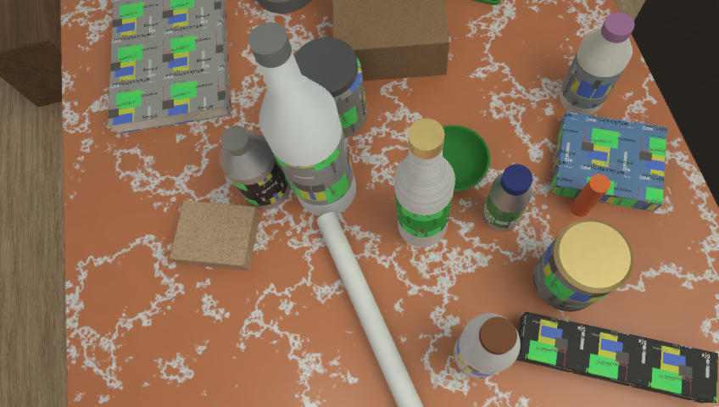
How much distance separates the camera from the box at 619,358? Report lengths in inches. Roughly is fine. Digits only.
22
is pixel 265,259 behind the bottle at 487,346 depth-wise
Yep
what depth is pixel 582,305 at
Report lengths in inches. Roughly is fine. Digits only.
23
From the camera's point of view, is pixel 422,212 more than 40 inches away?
Nope
